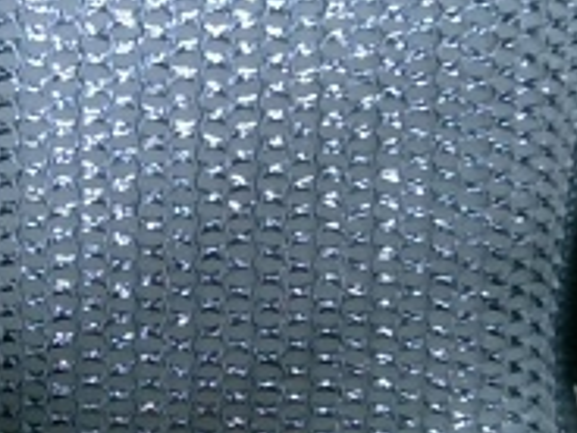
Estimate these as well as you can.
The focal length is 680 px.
What's the depth to the surface at (186, 431)? (in cm) Just the number. 8.0
Estimate the true distance between the surface at (73, 258) and the surface at (371, 324). (in cm) Just the number. 3.6
If I drew a straight line from the surface at (556, 271) to the surface at (10, 255), how long would it be? (in cm) Just the number. 6.5
